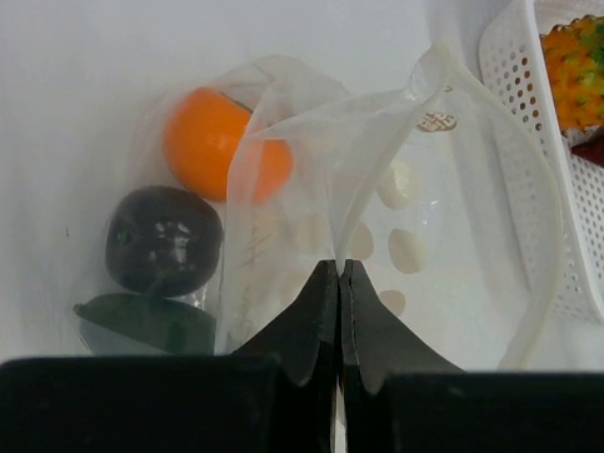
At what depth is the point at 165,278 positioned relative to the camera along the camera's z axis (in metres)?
0.282

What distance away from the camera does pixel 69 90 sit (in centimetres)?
31.4

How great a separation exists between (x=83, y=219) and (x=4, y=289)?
0.185 ft

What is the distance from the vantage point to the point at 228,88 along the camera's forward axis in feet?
1.163

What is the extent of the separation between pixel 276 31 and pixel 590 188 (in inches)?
14.70

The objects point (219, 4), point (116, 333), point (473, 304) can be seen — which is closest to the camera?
point (116, 333)

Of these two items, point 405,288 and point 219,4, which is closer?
point 219,4

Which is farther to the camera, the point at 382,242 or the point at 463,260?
the point at 463,260

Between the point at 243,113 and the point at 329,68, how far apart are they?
0.132 m

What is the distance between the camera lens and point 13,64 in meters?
0.303

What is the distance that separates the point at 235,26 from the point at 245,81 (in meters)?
0.044

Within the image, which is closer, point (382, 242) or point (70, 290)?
point (70, 290)

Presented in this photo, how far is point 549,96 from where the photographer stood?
0.374 meters

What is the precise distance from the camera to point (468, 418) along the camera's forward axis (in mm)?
32

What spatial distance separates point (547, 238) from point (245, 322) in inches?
10.45

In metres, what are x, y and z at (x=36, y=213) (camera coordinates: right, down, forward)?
(-0.156, -0.008, 0.298)

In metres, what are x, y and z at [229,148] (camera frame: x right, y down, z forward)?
(-0.041, -0.045, 0.284)

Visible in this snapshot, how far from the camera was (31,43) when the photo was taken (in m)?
0.308

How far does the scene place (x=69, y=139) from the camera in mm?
310

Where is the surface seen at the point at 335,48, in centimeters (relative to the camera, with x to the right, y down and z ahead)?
(2.8, -14.8, 40.0)

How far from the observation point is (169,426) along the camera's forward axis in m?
0.033

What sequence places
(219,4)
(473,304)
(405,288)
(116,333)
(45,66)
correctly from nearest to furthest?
(116,333), (45,66), (219,4), (405,288), (473,304)

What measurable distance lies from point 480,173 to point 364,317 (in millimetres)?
388
